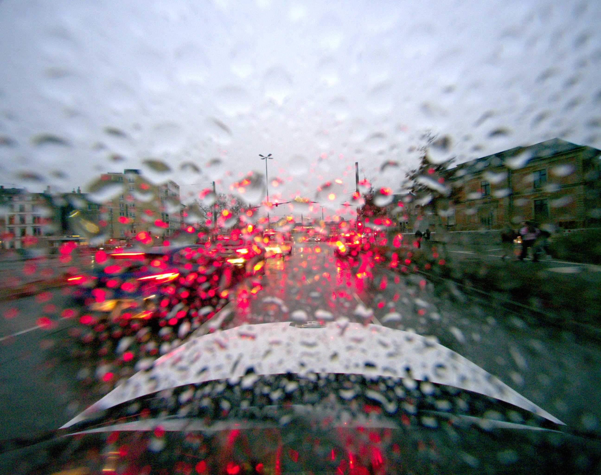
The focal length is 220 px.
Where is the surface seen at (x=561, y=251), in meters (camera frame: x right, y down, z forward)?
(4.59, 0.27, 4.03)

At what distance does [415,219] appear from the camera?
129ft

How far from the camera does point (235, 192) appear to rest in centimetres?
2751

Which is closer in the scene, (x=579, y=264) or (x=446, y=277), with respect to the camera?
(x=579, y=264)

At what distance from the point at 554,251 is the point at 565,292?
38.4 inches

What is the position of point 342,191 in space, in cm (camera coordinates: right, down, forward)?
(495, -571, 2948)

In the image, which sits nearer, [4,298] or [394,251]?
[4,298]

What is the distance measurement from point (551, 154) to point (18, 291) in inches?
520

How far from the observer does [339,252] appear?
57.3 feet

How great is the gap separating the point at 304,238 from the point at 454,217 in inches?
1766

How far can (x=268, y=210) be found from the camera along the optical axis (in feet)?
118

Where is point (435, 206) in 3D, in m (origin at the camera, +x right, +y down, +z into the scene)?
(5.29, -1.20, 9.12)

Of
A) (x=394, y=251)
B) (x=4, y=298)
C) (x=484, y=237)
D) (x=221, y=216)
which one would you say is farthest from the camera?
(x=221, y=216)

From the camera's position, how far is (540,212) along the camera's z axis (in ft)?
13.7

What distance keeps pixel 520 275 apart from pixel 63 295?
29.4ft

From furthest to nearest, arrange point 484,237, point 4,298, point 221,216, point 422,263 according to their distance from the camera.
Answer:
1. point 221,216
2. point 484,237
3. point 422,263
4. point 4,298

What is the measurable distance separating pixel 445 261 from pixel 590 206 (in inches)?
196

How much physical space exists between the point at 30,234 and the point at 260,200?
3220 inches

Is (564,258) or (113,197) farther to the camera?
(113,197)

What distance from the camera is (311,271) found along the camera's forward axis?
32.3 feet

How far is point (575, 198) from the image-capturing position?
3937 mm

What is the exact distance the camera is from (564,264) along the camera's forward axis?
398 cm

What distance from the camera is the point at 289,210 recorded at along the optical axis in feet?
94.7
